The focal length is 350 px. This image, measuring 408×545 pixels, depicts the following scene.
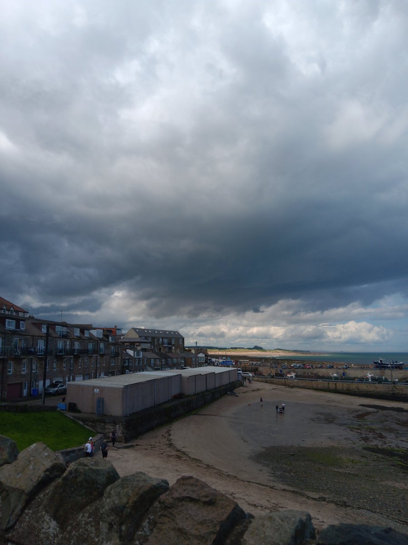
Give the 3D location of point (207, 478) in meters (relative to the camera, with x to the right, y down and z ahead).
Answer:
(0.22, 13.06, 22.23)

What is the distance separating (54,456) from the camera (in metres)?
5.97

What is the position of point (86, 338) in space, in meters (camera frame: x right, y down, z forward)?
(-20.21, 11.33, 60.12)

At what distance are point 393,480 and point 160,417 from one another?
22.1m

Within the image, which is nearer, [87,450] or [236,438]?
[87,450]

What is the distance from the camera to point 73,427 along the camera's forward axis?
2956 cm

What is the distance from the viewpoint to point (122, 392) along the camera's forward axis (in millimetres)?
33000

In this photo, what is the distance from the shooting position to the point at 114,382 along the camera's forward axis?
36125 millimetres

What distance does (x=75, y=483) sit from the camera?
5.11m

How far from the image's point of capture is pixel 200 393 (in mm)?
53094

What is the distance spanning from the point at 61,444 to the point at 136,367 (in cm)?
5397

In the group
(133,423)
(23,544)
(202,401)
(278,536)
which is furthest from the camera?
(202,401)

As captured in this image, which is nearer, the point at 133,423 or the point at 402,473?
the point at 402,473

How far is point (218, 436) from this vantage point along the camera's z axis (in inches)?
1404

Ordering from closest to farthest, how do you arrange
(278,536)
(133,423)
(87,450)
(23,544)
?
1. (278,536)
2. (23,544)
3. (87,450)
4. (133,423)

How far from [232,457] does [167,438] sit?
7036 mm

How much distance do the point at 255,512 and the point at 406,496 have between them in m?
11.8

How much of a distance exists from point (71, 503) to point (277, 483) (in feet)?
72.6

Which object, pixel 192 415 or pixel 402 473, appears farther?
pixel 192 415

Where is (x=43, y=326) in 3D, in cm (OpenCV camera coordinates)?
(-2391, 799, 5206)

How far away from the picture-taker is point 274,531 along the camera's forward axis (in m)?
4.00

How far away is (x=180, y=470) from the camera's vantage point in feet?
76.7

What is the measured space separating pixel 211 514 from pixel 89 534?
1636mm
